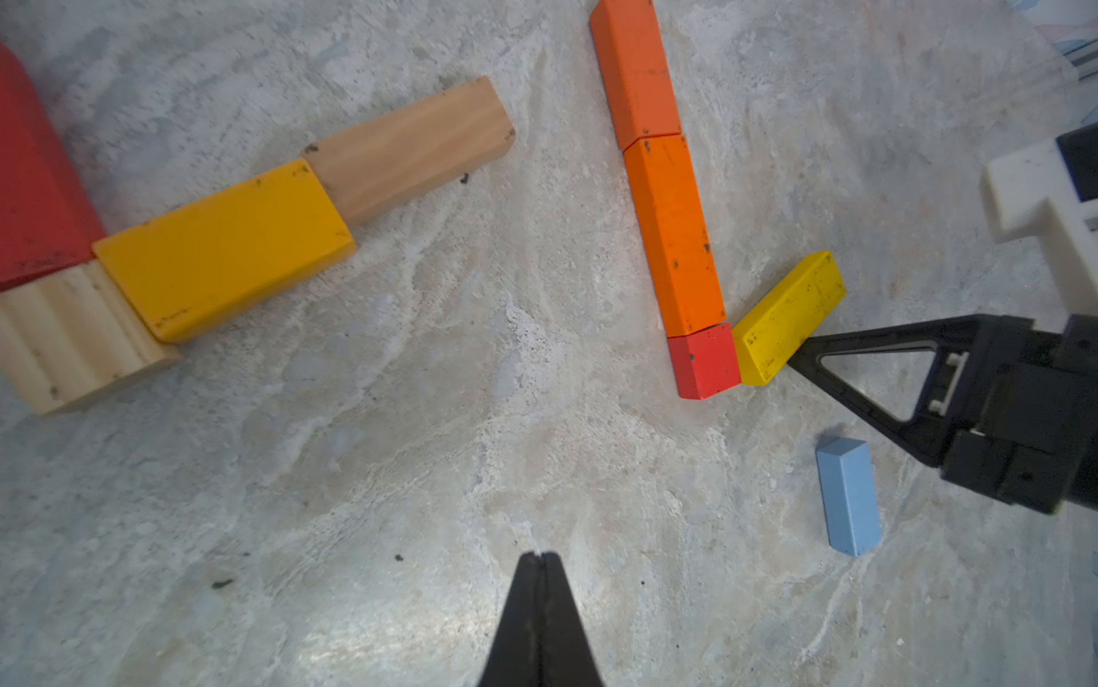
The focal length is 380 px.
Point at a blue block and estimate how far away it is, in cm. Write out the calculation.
Position in the image: (848, 497)
Edges: (822, 501), (875, 493)
Size in pixels = √((875 − 822)² + (501 − 493)²) = 54 px
Real size ≈ 3.2 cm
Distance from the camera = focal length × real size / size in pixels = 380 × 3.2 / 54 = 22.5 cm
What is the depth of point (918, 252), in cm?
29.5
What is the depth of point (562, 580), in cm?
8.2
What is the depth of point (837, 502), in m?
0.235
